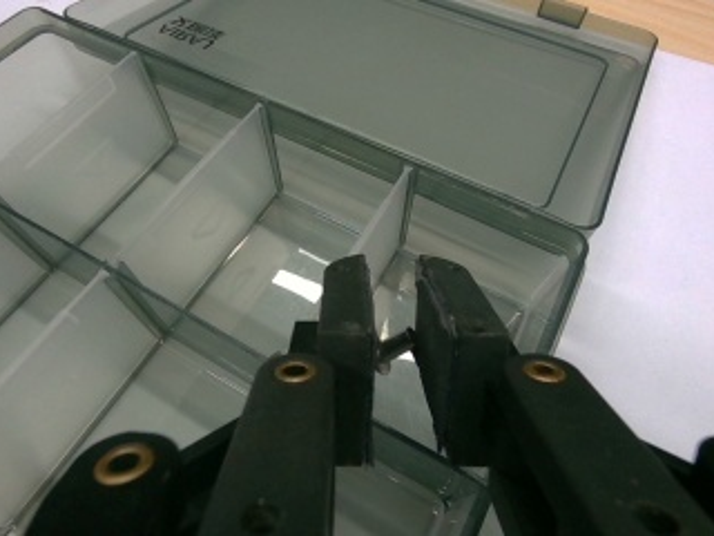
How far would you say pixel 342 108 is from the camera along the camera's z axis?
0.19 m

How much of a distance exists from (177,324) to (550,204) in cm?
11.9

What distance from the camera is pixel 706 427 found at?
0.448 feet

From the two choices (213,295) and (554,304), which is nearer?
(554,304)

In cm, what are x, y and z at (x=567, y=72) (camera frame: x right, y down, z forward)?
(8.6, -8.0, 19.8)

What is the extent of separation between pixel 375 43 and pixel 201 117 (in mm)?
87

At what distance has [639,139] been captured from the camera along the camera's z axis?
0.19 metres

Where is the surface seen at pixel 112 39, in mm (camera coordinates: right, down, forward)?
(-80, -75, 157)

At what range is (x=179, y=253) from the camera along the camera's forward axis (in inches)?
5.34

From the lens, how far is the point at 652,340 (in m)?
0.15

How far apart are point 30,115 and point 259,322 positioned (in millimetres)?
118

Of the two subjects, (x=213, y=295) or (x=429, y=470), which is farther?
(x=213, y=295)

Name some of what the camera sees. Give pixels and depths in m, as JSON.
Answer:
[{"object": "lid", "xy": [382, 90], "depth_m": 0.196}]

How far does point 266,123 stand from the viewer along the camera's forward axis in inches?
5.66

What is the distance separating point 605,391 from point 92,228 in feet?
0.57

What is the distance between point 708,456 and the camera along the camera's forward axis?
5.6 centimetres

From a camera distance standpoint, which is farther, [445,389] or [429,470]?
[429,470]

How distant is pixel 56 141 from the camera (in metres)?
0.14
